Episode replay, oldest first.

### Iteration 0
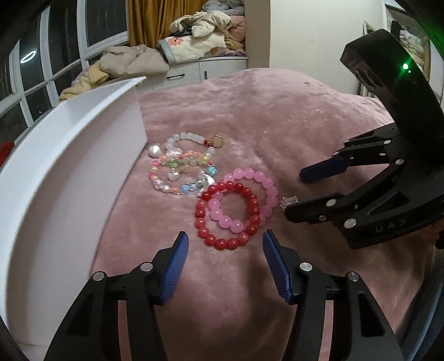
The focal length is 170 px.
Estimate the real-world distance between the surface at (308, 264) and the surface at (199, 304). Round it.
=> 8 centimetres
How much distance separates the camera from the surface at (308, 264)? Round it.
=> 7 centimetres

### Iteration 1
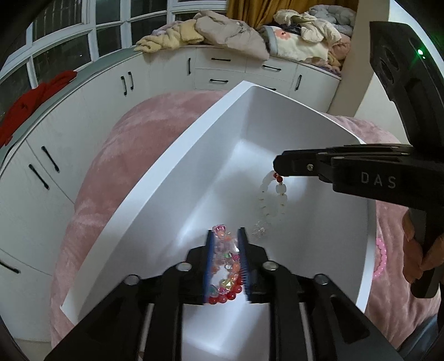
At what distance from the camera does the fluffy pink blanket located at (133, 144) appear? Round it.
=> 24 centimetres
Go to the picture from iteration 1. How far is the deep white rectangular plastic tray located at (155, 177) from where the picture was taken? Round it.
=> 10 centimetres
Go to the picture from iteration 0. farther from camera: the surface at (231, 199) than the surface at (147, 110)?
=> no

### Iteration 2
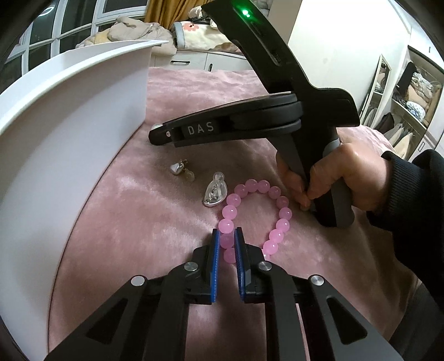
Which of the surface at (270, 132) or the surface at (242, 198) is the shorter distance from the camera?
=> the surface at (270, 132)
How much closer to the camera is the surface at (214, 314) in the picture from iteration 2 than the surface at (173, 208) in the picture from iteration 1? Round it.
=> 6 centimetres

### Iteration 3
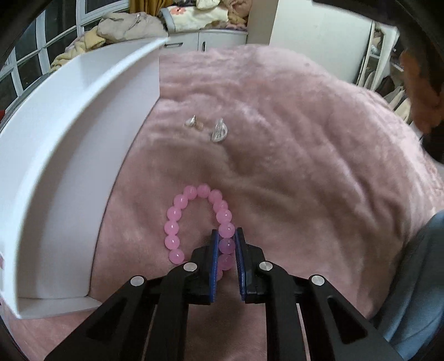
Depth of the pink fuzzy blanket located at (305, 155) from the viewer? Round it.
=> 20 centimetres
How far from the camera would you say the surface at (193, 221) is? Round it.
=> 14 centimetres
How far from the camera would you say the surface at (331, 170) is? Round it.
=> 19 centimetres
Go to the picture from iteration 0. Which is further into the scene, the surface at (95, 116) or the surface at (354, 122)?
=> the surface at (354, 122)
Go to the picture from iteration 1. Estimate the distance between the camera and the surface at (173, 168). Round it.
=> 11 centimetres
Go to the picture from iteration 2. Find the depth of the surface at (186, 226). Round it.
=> 12 centimetres
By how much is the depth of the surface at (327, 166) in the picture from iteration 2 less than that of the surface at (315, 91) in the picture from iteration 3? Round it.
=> 14 centimetres
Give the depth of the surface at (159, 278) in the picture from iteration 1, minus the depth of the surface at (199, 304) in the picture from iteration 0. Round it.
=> -3 centimetres
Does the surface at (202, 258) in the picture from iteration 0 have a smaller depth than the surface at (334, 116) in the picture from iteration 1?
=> yes
